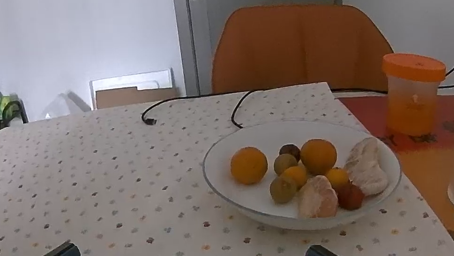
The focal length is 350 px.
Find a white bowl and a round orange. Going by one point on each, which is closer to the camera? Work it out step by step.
White bowl: pixel (262, 135), depth ≈ 42.9 cm
Round orange: pixel (249, 165), depth ≈ 36.6 cm
Comparison: 36.6 < 42.9
Answer: round orange
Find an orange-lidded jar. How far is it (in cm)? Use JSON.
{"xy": [415, 78], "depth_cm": 40.2}
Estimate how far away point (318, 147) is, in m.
0.37
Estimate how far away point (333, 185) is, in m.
0.33
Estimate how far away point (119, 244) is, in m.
0.33
